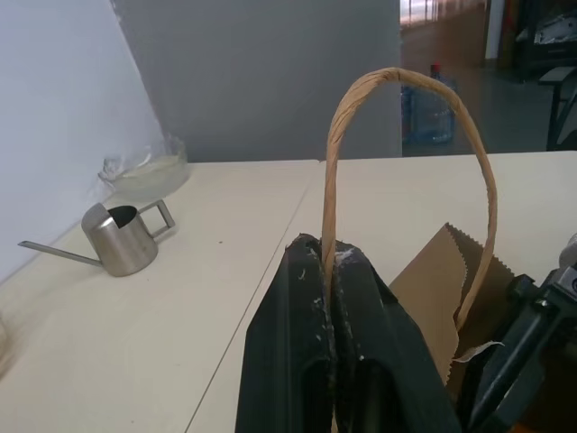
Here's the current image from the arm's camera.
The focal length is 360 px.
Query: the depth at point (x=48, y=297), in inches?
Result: 19
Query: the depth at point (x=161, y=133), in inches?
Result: 32
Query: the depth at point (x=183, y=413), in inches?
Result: 12
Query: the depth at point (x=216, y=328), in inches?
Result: 15
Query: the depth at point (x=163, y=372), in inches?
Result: 13
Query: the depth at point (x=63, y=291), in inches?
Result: 19
